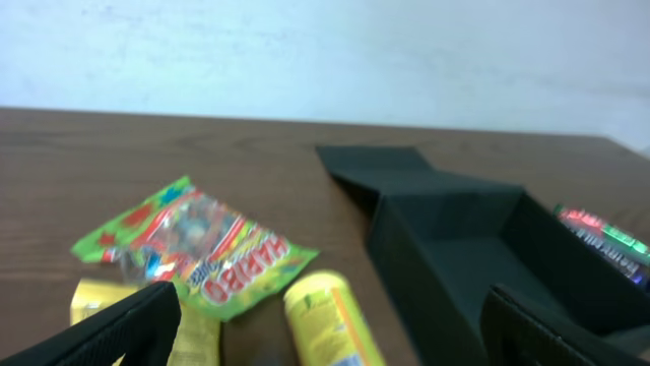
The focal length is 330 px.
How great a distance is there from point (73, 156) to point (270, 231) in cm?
28.7

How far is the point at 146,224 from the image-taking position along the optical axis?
1.059 ft

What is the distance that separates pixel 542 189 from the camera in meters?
0.581

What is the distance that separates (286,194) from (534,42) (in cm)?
63.8

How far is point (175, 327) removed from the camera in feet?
0.313

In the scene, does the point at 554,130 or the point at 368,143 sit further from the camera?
the point at 554,130

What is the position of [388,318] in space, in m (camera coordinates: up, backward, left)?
(-0.128, -0.311, -0.057)

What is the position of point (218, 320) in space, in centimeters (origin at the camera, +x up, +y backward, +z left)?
(-10.5, -25.2, 8.4)

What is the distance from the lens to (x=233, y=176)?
45.5 cm

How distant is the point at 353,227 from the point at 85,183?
327mm

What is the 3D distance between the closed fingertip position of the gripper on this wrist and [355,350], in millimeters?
148

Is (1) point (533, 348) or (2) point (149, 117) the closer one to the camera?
(1) point (533, 348)

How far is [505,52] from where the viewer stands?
27.18 inches

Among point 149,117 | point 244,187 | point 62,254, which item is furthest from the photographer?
point 149,117

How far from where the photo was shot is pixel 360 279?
0.345 meters

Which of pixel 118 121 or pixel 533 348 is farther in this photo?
pixel 118 121

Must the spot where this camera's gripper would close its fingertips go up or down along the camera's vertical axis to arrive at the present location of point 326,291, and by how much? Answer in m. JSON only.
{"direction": "down", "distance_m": 0.049}

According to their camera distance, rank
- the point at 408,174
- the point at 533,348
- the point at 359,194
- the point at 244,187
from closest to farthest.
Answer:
the point at 533,348 < the point at 244,187 < the point at 359,194 < the point at 408,174

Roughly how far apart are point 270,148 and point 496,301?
18.72 inches

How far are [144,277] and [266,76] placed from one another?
0.425 m

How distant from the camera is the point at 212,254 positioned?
31.0 cm

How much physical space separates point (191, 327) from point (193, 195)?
0.555 feet

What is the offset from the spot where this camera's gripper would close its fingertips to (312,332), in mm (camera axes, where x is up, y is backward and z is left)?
(-72, -137, 10)

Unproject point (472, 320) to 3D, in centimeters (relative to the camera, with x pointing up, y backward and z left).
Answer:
(-9.4, -22.4, -9.9)

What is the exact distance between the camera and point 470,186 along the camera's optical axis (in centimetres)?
38.4

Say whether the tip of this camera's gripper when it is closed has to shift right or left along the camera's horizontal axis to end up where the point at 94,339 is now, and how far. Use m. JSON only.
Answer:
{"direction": "left", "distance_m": 0.044}

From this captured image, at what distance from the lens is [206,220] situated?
341 mm
